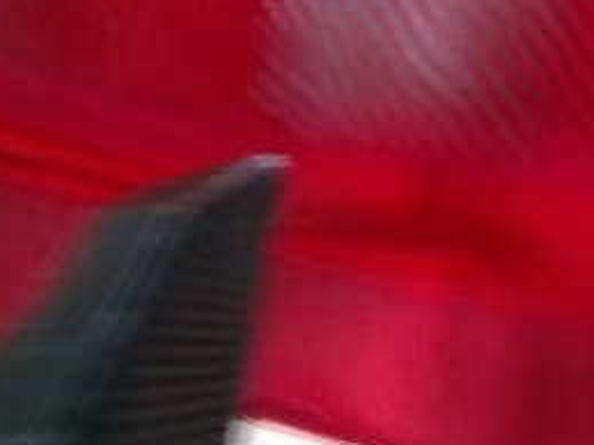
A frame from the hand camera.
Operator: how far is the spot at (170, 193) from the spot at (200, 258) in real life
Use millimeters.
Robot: 7 mm.
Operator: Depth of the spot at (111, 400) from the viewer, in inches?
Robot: 2.5 in.
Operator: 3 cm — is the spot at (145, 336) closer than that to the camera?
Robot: Nope.
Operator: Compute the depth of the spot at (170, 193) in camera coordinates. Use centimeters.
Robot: 8.1 cm.
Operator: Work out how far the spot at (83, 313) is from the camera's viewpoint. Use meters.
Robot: 0.068 m.
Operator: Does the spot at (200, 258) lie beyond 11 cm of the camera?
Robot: Nope.
